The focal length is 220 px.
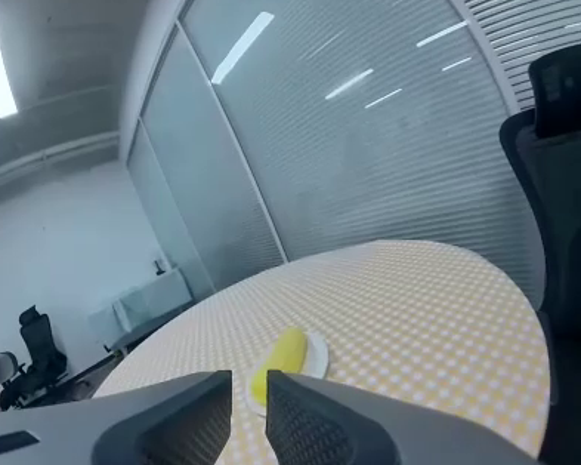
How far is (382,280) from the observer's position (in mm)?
502

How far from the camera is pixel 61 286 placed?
1762 millimetres

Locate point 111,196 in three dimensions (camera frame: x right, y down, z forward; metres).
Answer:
(-2.308, -0.553, 2.372)

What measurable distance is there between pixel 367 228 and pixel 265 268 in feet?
2.381

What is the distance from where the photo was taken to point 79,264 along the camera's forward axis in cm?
196.5

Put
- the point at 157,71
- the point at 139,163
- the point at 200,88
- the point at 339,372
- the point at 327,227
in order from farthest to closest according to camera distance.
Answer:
the point at 139,163, the point at 157,71, the point at 200,88, the point at 327,227, the point at 339,372

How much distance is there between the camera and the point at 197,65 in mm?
1124

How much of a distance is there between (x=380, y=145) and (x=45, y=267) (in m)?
3.378

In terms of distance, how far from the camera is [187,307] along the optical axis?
7.887 feet

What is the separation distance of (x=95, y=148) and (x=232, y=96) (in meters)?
2.370

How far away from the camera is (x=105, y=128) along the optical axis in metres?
2.338

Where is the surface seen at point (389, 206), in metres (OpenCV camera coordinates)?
(0.363, -0.098, 0.819)

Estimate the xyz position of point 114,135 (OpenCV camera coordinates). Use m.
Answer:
(-2.123, -1.307, 2.202)

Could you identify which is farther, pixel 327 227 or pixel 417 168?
pixel 327 227

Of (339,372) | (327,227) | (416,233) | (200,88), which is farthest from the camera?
(200,88)

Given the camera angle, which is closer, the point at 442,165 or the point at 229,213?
the point at 442,165

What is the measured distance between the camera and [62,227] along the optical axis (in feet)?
6.229

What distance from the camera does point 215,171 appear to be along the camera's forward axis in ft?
4.491

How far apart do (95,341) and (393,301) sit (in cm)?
319.0

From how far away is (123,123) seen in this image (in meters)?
2.039

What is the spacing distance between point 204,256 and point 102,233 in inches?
64.97

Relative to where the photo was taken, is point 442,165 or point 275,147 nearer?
point 442,165

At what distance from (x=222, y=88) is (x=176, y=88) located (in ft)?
1.688
